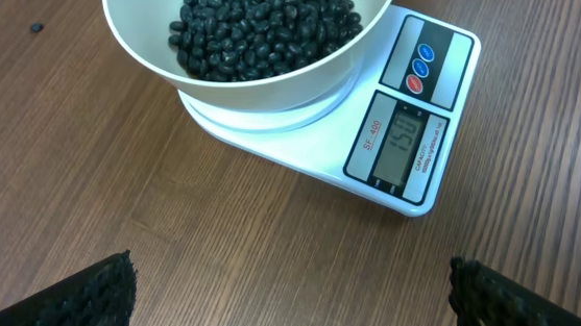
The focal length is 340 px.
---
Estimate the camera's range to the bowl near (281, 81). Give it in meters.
0.154
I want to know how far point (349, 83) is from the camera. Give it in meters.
0.230
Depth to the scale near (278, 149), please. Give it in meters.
0.234
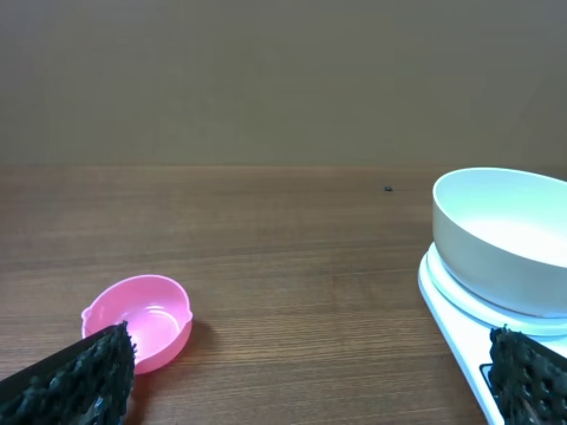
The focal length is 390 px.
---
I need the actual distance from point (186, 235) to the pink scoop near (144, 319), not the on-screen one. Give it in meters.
0.132
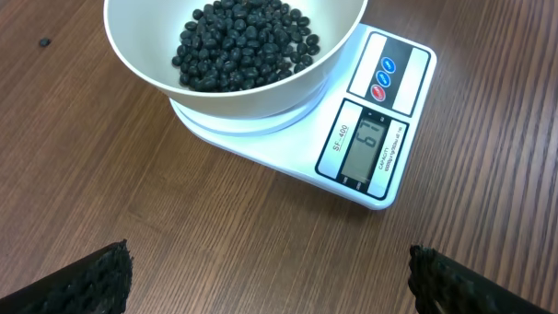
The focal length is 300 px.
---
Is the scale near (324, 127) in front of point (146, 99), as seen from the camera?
yep
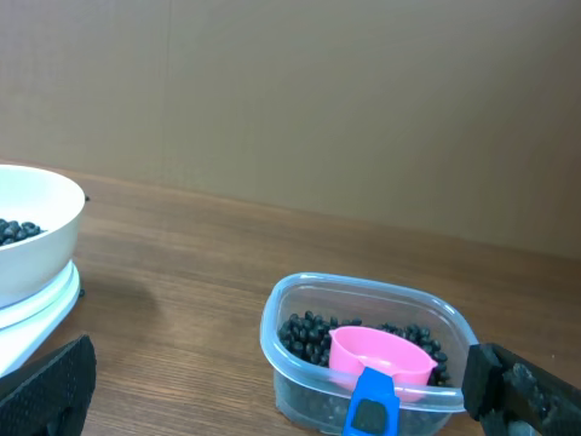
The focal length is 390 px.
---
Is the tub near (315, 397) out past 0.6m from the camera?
nope
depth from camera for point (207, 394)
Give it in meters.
0.302
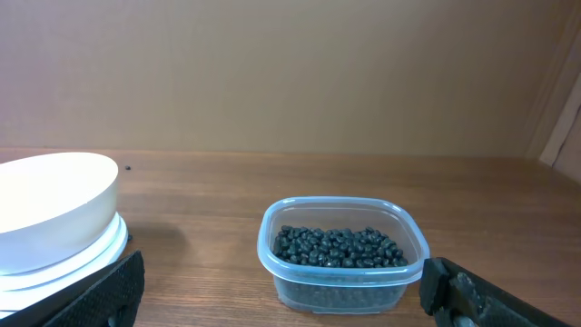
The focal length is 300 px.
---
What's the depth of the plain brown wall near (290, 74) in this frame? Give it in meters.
0.573
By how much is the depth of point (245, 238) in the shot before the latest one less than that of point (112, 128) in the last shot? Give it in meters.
0.099
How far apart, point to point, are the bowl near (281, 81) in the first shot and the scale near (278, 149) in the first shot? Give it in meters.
0.085
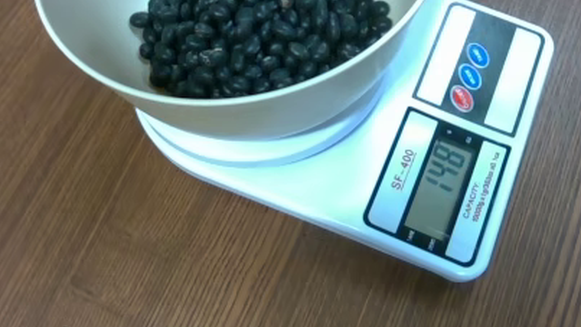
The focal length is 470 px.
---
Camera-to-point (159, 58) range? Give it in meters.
0.233
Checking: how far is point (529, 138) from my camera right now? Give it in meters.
0.252
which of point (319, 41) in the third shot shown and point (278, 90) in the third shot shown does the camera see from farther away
point (319, 41) in the third shot shown
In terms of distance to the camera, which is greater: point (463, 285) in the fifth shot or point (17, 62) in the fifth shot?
point (17, 62) in the fifth shot
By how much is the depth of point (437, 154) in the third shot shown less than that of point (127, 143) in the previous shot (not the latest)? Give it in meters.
0.400
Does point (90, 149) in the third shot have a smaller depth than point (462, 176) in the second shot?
yep
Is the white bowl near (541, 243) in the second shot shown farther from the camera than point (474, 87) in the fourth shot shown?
nope
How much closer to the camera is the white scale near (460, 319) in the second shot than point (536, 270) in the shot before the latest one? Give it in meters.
0.048
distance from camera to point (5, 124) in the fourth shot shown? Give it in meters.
0.615
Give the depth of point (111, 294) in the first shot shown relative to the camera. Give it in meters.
0.086
